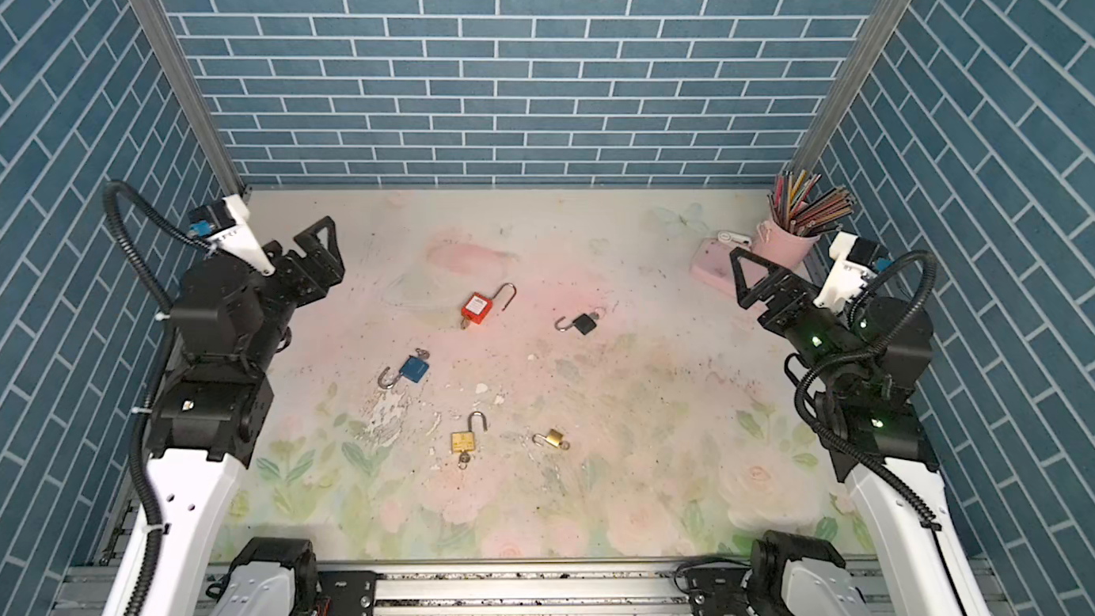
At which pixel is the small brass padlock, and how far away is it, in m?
(555, 438), 0.891 m
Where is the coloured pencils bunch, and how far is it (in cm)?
(797, 201), 106.0 cm
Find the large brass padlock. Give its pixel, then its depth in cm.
(461, 441), 88.6 cm
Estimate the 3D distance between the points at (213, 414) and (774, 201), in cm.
91.9
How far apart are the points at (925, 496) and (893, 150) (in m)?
0.662
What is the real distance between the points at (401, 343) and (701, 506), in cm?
52.7
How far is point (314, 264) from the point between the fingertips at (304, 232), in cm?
9.2
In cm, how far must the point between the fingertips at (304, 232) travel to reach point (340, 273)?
10.3
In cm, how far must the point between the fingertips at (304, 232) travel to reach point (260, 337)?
20.2
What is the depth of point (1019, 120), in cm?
73.2
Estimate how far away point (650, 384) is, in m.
0.957
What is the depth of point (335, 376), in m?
0.961
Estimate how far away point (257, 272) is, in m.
0.612
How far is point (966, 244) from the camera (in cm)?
81.4
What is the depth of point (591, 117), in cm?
112.9
